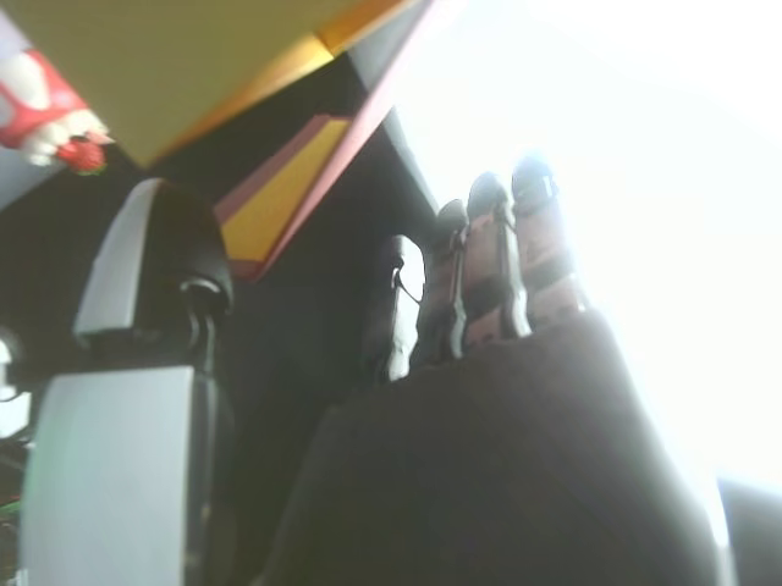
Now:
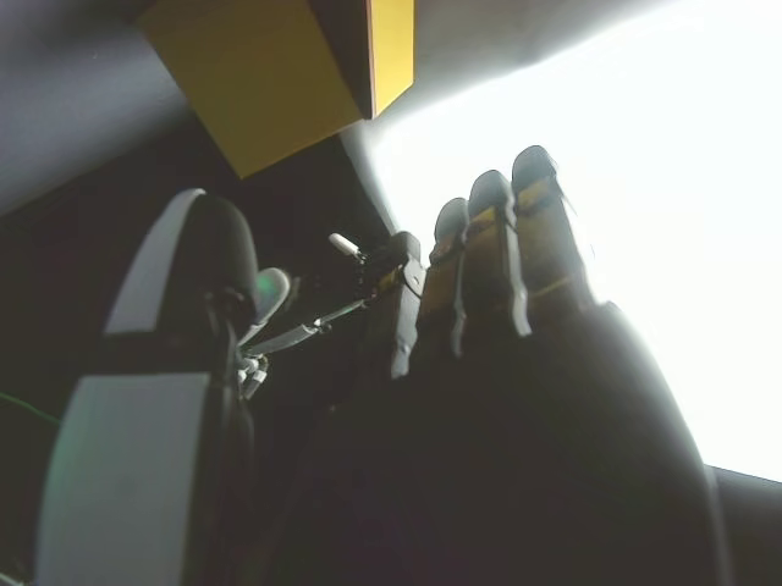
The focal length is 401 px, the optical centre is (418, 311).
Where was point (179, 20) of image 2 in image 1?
out of view
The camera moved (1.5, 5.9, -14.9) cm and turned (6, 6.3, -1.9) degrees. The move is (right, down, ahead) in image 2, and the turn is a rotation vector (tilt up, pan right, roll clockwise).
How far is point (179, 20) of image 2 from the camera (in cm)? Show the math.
Same point in image 1: out of view, so can't triangulate
Depth by eye ≈ 21.0 cm
